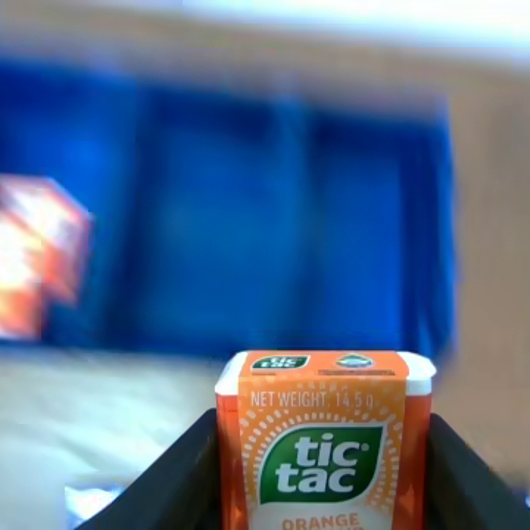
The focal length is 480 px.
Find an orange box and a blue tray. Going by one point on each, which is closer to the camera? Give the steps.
Orange box: at (326, 411), depth ~ 7.4 cm
Blue tray: at (267, 203), depth ~ 35.0 cm
Depths: 7.4 < 35.0
Closer to the camera: orange box
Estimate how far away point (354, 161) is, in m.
0.355
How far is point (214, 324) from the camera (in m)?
0.324
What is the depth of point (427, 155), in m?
0.318
